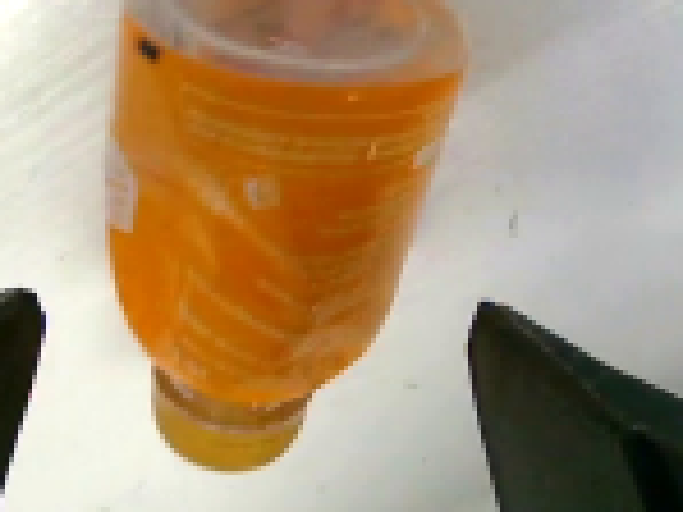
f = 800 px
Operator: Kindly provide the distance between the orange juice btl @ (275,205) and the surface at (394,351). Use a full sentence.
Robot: The orange juice btl @ (275,205) and the surface at (394,351) are 9.9 cm apart.
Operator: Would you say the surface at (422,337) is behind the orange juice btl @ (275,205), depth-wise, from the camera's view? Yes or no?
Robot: Yes.
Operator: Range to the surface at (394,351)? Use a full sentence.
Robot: Relative to the camera, the surface at (394,351) sits at a depth of 22.5 cm.
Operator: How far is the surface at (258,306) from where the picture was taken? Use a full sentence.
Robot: Seen from the camera, the surface at (258,306) lies at a depth of 14.6 cm.
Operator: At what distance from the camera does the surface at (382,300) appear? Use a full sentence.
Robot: The distance from the camera to the surface at (382,300) is 16.3 cm.
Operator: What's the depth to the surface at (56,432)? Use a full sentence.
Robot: Seen from the camera, the surface at (56,432) lies at a depth of 23.6 cm.
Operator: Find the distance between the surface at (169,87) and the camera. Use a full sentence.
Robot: The camera sees the surface at (169,87) at a depth of 13.0 cm.
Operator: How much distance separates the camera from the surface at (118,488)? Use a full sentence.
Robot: From the lens, the surface at (118,488) is about 25.0 cm away.
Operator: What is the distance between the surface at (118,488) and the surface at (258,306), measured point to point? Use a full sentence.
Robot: The 3D distance between the surface at (118,488) and the surface at (258,306) comes to 13.4 cm.
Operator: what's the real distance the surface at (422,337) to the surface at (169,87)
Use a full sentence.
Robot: The actual distance between the surface at (422,337) and the surface at (169,87) is close to 11.6 cm.
